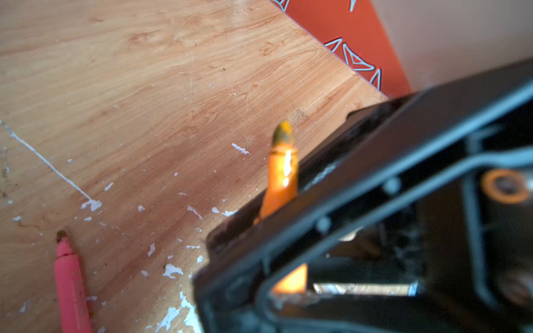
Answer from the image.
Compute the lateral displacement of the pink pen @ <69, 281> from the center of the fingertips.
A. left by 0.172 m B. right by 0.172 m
A
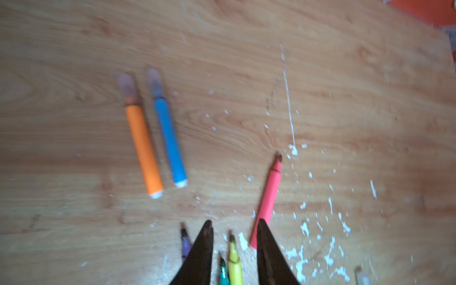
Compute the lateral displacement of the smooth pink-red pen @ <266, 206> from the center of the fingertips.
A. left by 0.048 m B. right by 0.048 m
B
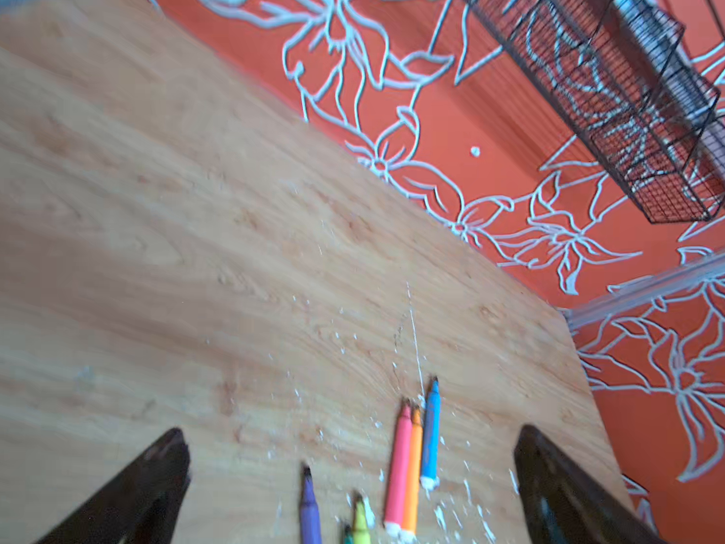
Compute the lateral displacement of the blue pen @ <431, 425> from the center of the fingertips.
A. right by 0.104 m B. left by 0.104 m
A
